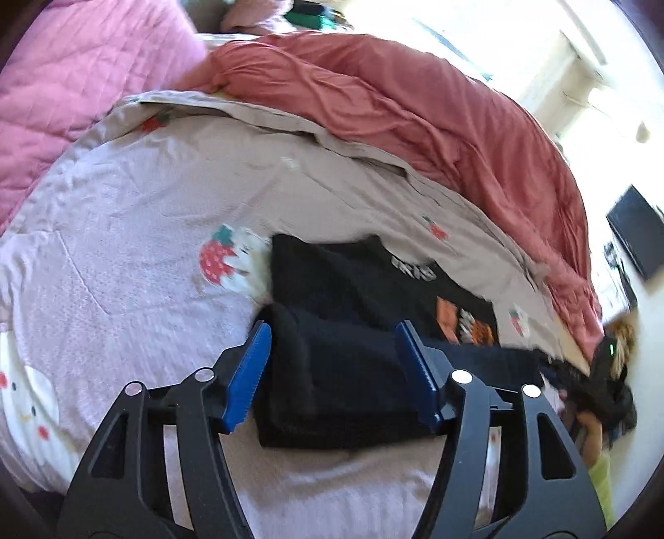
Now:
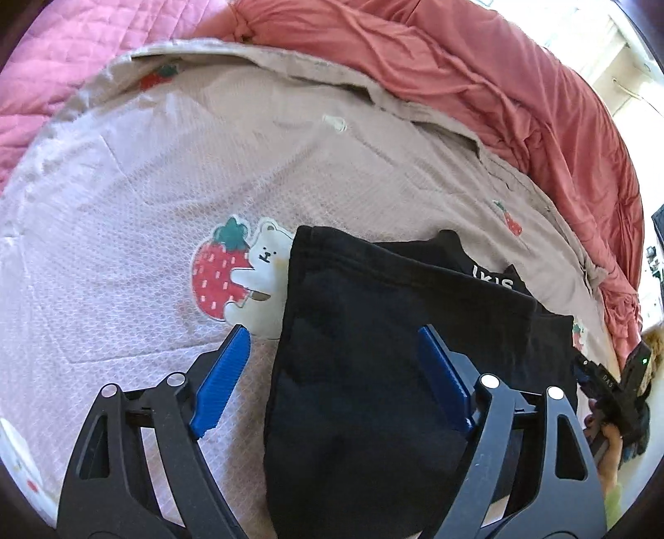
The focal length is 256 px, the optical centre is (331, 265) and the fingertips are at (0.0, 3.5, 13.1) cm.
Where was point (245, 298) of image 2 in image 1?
[234, 274]
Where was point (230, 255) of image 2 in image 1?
[223, 248]
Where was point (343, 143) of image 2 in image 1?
[296, 178]
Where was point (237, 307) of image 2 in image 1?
[229, 278]
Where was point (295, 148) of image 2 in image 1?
[262, 182]
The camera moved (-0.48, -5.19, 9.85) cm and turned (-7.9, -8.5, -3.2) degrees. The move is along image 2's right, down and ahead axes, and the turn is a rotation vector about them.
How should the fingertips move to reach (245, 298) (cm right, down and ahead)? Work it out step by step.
In image 1: (234, 274)
Lens distortion: small
With the camera's turn undone = (234, 274) rotated by (7.9, 8.5, 3.2) degrees = (276, 235)
Parallax in y = 235 - 298 = -63 px
Pixels from centre = 235 - 265 = -30 px
Depth = (focal length * move down - pixels from centre * move ahead) / parallax = (256 * (-5.19) - (-30) * 9.85) / (-63) = (-1328.64 - (-295.5)) / (-63) = -1033.14 / (-63) = 16.4 cm
Right of the camera: about -5.7 cm
Down from the camera: about 2.2 cm
Offset = (right, down, depth) - fingertips = (-5.7, 2.2, 16.4) - (0.0, 3.5, 13.1) = (-5.7, -1.3, 3.3) cm
Between the fingers? no
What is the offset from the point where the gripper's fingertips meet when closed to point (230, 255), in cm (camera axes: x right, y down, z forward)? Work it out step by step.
In image 1: (223, 248)
Lens distortion: small
With the camera's turn undone = (223, 248) rotated by (7.9, 8.5, 3.2) degrees = (266, 209)
Parallax in y = 209 - 255 = -46 px
Pixels from centre = 209 - 265 = -56 px
Depth = (focal length * move down - pixels from centre * move ahead) / parallax = (256 * (-5.19) - (-56) * 9.85) / (-46) = (-1328.64 - (-551.6)) / (-46) = -777.04 / (-46) = 16.9 cm
Right of the camera: about -7.0 cm
Down from the camera: about -0.7 cm
Offset = (right, down, depth) - fingertips = (-7.0, -0.7, 16.9) - (0.0, 3.5, 13.1) = (-7.0, -4.2, 3.8) cm
Between the fingers? no
